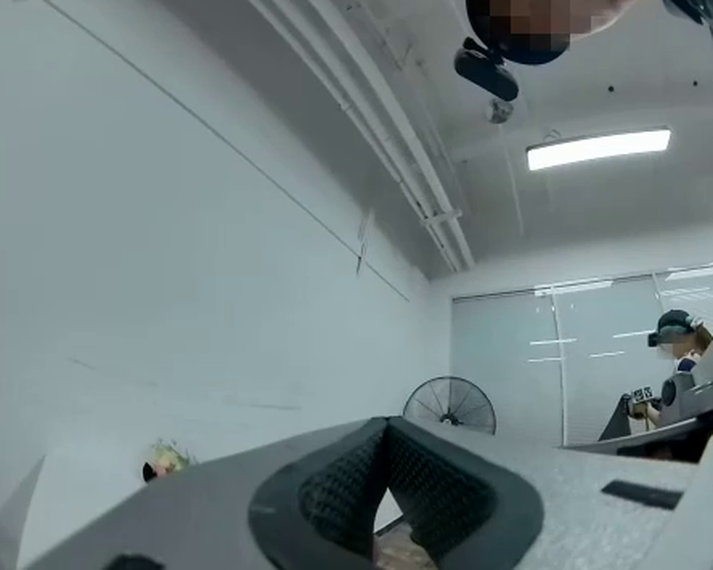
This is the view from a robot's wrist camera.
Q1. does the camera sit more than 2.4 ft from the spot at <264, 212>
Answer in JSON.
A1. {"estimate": true}

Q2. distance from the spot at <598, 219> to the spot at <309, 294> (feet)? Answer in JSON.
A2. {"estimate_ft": 10.0}

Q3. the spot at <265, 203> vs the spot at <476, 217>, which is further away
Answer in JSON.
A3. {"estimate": "spot at <476, 217>"}

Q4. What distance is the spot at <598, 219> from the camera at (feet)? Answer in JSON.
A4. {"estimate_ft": 6.2}

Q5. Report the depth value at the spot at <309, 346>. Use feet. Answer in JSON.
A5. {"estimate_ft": 4.3}

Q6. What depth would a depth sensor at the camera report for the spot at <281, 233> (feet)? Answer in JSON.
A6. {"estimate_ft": 4.2}

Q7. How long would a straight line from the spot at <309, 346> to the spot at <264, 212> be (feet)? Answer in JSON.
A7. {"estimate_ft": 2.4}

